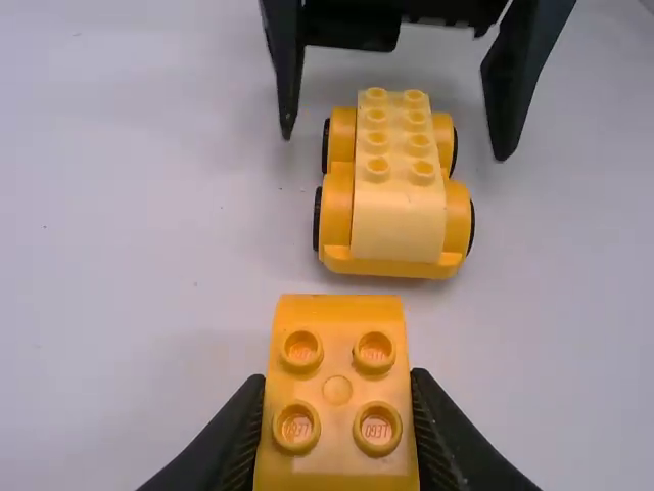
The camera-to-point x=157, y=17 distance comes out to 307 millimetres.
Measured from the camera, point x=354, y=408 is 83 millimetres away.
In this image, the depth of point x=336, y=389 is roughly 86 millimetres.
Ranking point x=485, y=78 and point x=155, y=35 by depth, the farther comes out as point x=155, y=35.
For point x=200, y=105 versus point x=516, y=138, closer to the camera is point x=516, y=138.
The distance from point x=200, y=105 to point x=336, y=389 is 205 millimetres.
